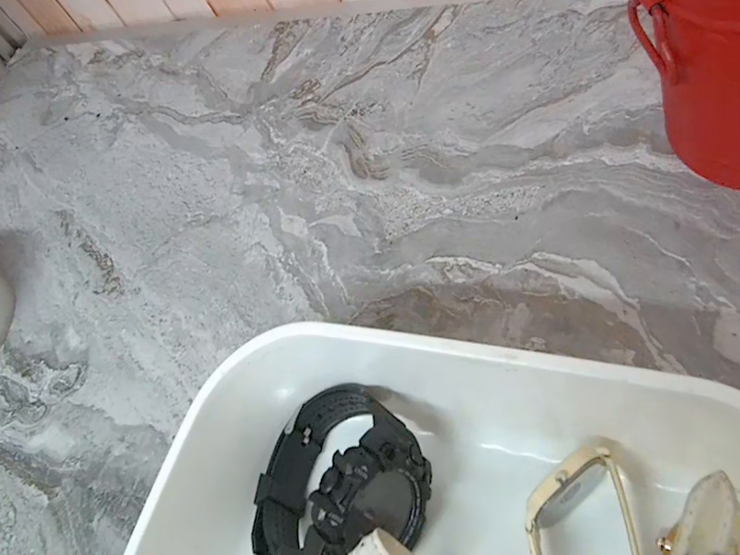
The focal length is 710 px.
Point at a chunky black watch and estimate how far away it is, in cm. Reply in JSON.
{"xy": [370, 493], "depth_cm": 27.6}
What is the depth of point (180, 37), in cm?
63.7
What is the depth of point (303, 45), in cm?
55.2
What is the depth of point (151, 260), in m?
0.48
